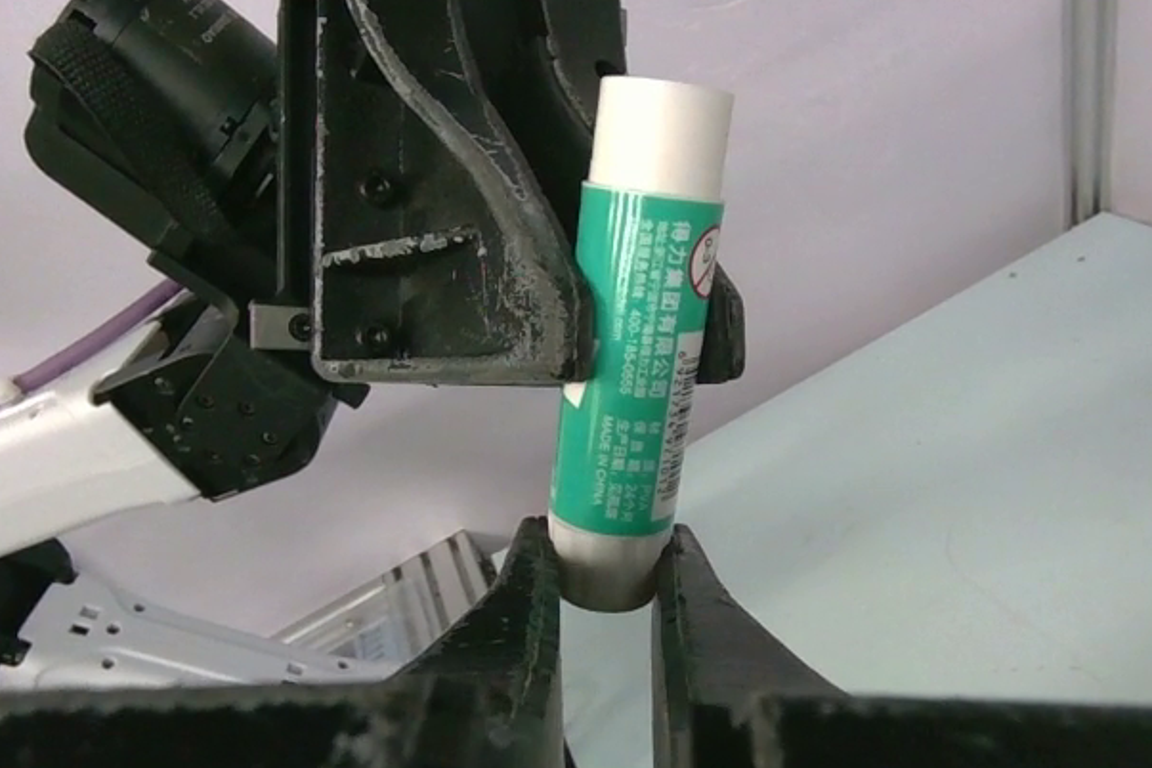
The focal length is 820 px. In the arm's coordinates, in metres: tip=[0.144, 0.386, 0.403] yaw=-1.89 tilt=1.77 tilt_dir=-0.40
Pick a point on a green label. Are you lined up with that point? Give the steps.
Green label: pixel (646, 239)
Spot straight below the gripper: (613, 543)
Offset right in the image: about 0.027 m
Offset up in the image: about -0.009 m (measured in the arm's xy plane; from this camera angle, the point appears above the landing spot)
Image right, in the arm's axes = (cos(yaw), sin(yaw)) = (cos(-1.89), sin(-1.89)) = (-0.314, -0.949)
Image up, in the arm's axes = (-sin(yaw), cos(yaw)) = (0.949, -0.314)
Move = offset right * image right + offset up * image up = 0.027 * (-0.314, -0.949) + (-0.009) * (0.949, -0.314) = (-0.017, -0.023) m
Goal = tip + move = (0.144, 0.386) + (-0.017, -0.023) = (0.127, 0.363) m
Distance to move = sqrt((-0.017)^2 + (-0.023)^2) = 0.029 m
Lined up (within 0.02 m)? 0.029 >= 0.02, so no
